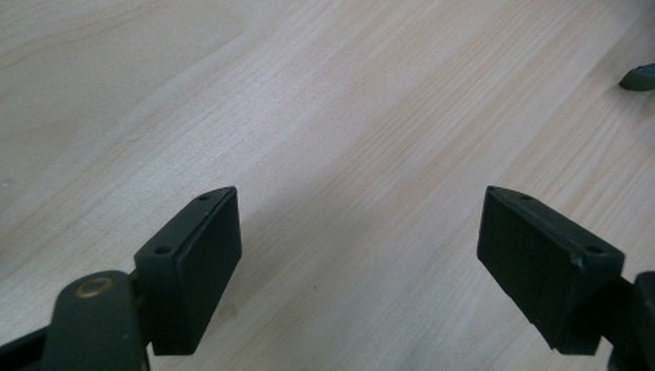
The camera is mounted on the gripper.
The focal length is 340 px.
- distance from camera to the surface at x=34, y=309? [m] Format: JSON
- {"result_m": 0.107}
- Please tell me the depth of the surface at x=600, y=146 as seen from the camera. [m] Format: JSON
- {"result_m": 0.178}
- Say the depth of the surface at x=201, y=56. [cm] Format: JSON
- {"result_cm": 13.3}
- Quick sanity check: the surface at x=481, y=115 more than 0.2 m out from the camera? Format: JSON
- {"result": false}
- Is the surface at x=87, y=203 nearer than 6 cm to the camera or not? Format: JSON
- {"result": false}
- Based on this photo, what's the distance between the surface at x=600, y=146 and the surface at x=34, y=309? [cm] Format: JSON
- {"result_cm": 25.7}
